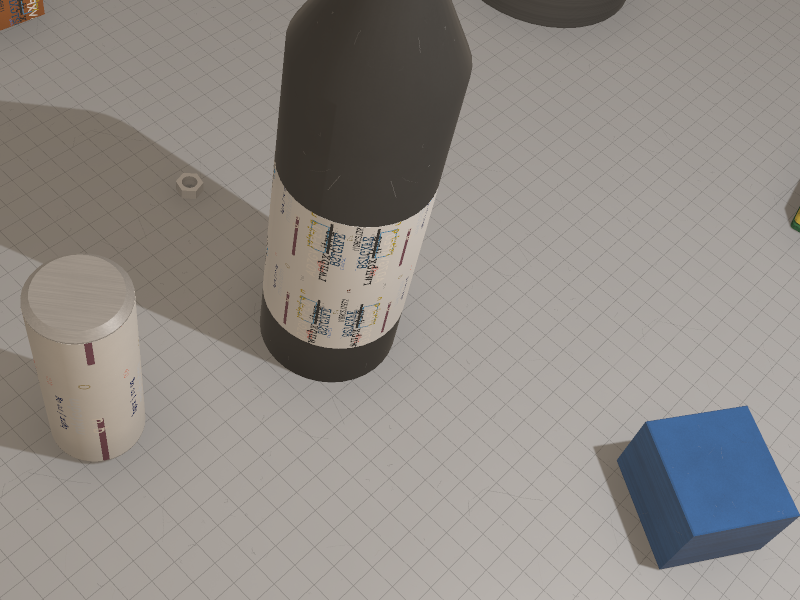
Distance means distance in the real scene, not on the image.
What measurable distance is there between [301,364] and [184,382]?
72mm

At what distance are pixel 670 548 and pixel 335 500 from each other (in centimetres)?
19.4

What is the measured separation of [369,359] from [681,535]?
0.685 feet

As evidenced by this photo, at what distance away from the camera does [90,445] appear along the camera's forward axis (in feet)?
1.844

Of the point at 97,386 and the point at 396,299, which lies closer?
the point at 97,386

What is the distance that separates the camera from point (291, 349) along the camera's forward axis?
2.031 feet

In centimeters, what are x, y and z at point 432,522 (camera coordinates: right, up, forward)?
(1.9, -13.0, 59.6)

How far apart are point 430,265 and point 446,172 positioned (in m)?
0.089

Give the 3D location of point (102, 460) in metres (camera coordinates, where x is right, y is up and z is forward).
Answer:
(-0.169, -0.091, 0.579)

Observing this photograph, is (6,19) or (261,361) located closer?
(261,361)

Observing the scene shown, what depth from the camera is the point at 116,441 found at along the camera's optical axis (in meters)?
0.568

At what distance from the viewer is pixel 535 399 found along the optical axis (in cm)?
65.5

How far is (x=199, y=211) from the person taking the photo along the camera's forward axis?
69.8cm

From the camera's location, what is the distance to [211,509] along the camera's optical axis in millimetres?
578

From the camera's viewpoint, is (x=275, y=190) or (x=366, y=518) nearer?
(x=275, y=190)

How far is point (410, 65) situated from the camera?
44.2 cm

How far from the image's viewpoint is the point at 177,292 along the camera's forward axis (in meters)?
0.658

